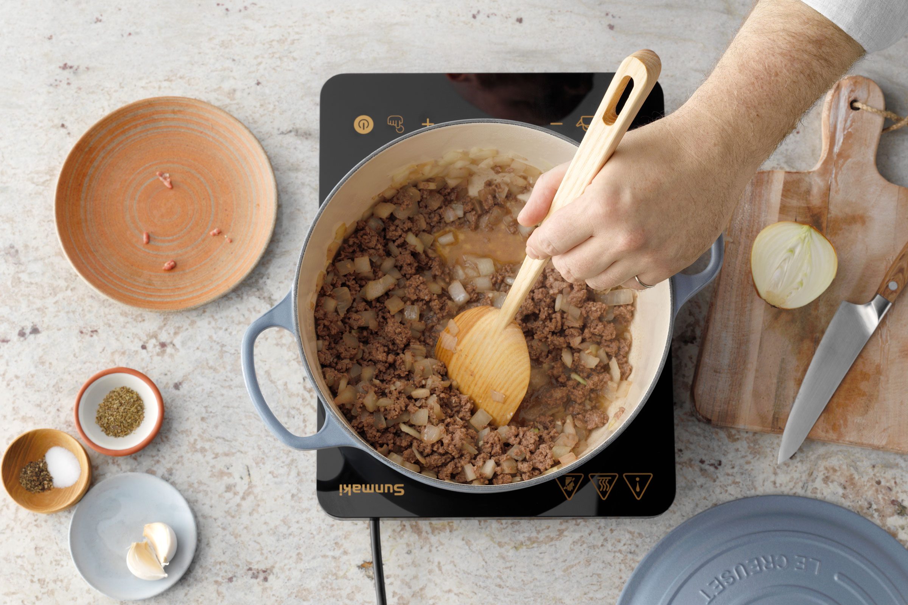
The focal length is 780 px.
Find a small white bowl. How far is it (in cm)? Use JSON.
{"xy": [98, 396], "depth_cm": 60.0}
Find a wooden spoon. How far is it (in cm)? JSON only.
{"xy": [492, 328], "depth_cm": 57.3}
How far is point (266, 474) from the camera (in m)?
0.61
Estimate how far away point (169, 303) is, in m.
0.61
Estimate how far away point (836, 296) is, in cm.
60.4
